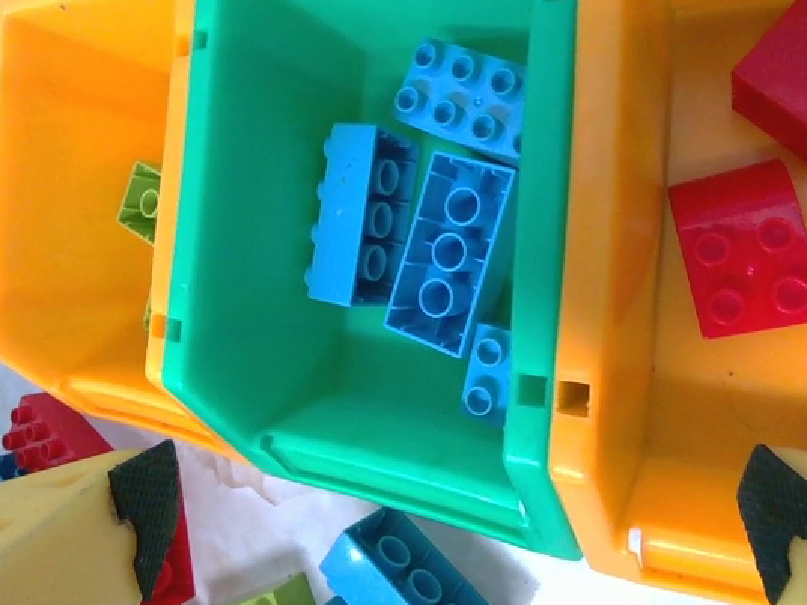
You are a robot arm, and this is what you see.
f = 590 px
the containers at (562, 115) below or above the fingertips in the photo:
above
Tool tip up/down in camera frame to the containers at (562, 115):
up
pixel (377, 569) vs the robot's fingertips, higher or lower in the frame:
lower
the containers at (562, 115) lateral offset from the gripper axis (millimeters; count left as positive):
-23
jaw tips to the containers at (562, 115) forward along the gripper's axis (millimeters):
59
